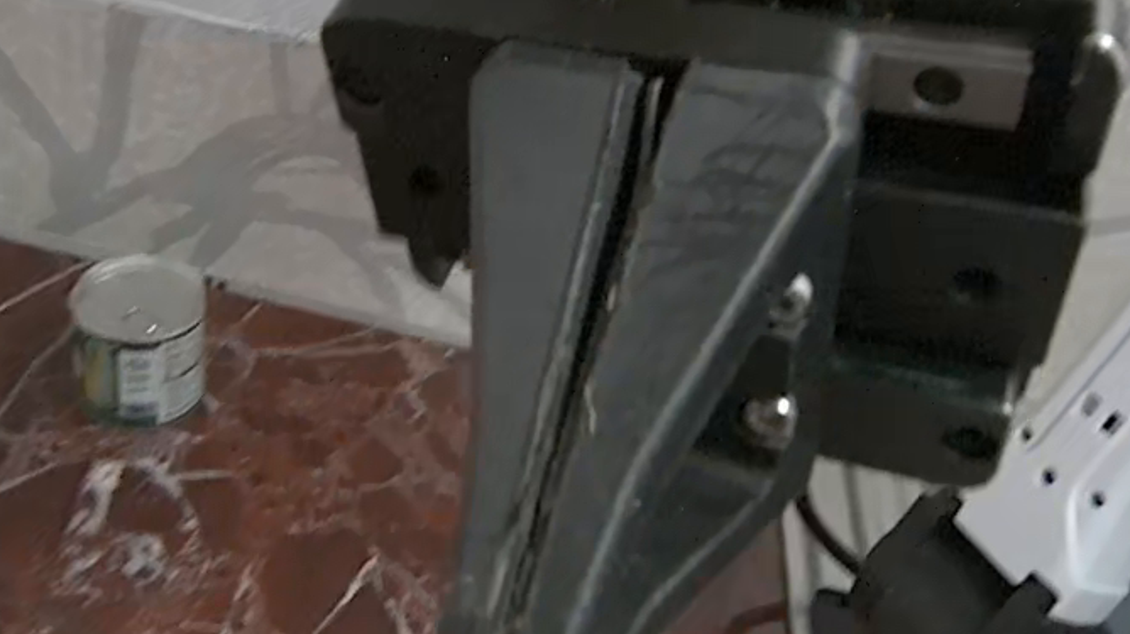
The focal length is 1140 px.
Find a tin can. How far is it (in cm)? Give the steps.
Location: (141, 342)
Edges: (137, 256), (137, 426)
Size in the image = 426 - 256 = 170 px
Real size: about 9.2 cm
Distance from the camera = focal length * real size / size in the image = 1140 * 9.2 / 170 = 61.7 cm
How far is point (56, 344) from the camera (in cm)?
69.6
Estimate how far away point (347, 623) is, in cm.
56.7
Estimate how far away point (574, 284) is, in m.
0.128
